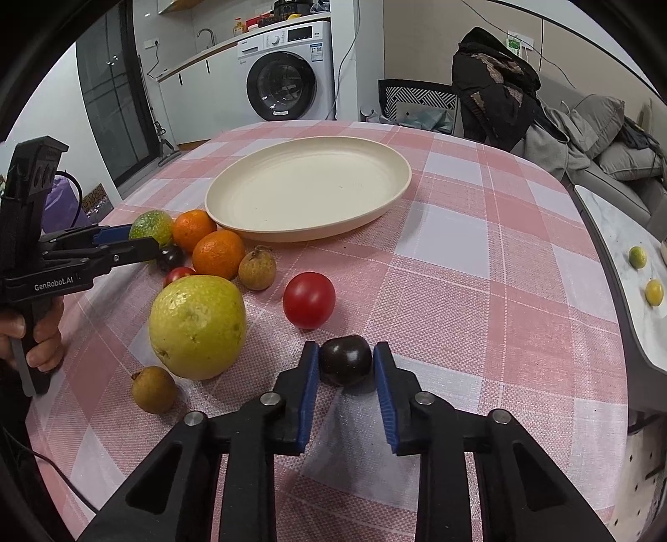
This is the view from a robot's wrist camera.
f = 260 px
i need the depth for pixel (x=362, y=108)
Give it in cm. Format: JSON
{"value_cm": 116.2}
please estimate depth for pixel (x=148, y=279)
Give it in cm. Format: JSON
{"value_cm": 18.5}
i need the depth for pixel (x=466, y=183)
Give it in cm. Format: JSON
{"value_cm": 24.0}
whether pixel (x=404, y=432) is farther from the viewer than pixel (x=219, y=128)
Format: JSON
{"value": false}
